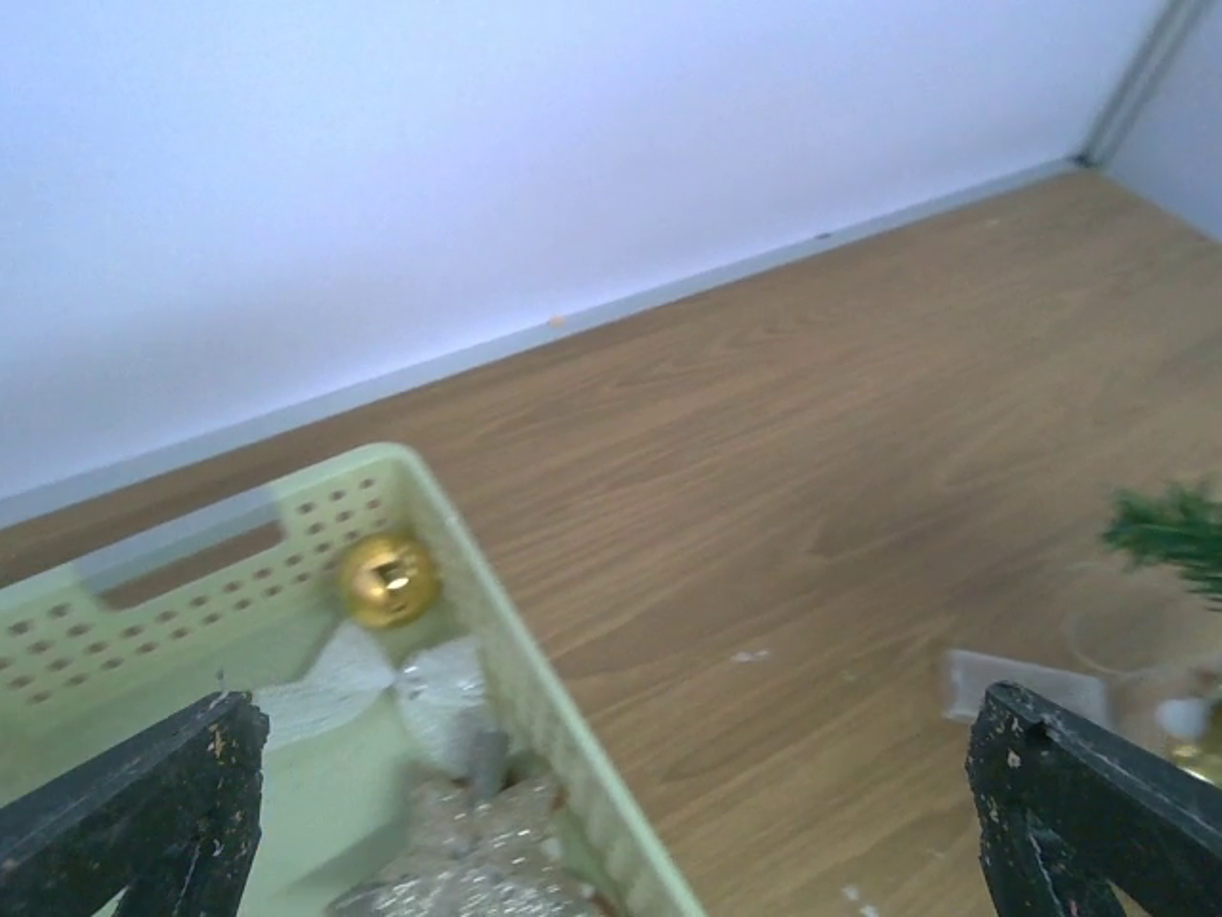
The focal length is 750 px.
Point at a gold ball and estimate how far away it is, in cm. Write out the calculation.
Location: (388, 572)
Opposite edges: (338, 581), (438, 581)
Size in pixels = 438 - 338 = 100 px
Actual size ≈ 4.7 cm
Distance from the camera = focal length * actual size / size in pixels = 750 * 4.7 / 100 = 35.2 cm
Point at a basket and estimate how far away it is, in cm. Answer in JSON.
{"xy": [121, 635], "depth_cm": 33.0}
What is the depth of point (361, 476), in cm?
35.1
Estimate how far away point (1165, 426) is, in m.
0.521
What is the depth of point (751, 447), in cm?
48.2
